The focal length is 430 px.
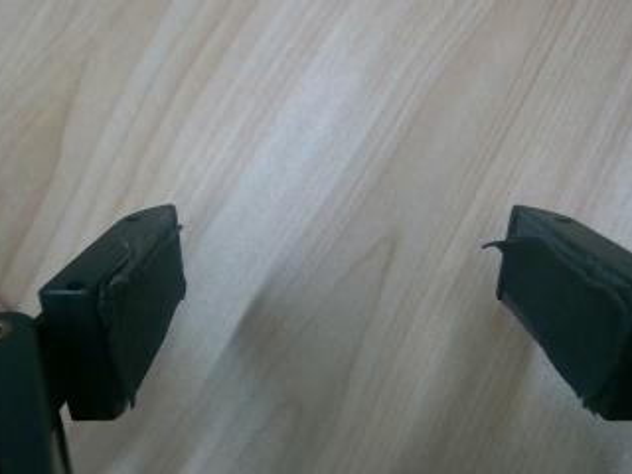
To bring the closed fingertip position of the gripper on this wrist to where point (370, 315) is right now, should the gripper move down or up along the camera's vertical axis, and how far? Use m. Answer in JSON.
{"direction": "down", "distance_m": 0.018}

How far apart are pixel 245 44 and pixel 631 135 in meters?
0.122

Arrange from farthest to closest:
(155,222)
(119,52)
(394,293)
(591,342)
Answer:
(119,52), (394,293), (155,222), (591,342)

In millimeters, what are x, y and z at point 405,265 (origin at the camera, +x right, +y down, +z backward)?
(24, 8, -115)

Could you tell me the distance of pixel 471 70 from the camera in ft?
0.429

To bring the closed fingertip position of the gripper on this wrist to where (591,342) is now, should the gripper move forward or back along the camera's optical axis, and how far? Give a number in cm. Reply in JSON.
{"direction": "back", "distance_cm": 4.1}

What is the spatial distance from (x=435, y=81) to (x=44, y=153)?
0.136m

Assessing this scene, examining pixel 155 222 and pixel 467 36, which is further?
pixel 467 36

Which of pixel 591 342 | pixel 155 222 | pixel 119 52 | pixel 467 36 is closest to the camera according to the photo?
pixel 591 342

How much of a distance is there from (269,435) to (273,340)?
2.3 cm

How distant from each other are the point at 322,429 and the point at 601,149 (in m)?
0.104

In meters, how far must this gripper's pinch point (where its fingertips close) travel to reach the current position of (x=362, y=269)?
0.009

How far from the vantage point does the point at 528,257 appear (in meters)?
0.087

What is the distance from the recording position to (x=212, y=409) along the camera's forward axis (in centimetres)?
11.1

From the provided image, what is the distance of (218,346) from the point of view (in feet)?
0.382

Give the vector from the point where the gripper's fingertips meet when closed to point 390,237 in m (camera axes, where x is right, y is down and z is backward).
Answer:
(0.012, -0.002, -0.006)

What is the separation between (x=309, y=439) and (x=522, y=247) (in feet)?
0.220

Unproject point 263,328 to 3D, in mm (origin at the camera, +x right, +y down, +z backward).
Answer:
(-14, 25, -116)

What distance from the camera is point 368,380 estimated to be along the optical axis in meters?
0.107

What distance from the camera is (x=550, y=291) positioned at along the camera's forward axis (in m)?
0.081

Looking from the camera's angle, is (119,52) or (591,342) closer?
(591,342)

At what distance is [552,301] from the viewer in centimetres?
8.1

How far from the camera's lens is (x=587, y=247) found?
7.5 centimetres

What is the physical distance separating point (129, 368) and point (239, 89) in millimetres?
101

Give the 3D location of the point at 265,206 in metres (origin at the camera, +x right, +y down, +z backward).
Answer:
(-0.015, -0.009, -0.128)

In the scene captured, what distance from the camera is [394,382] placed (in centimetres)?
10.6
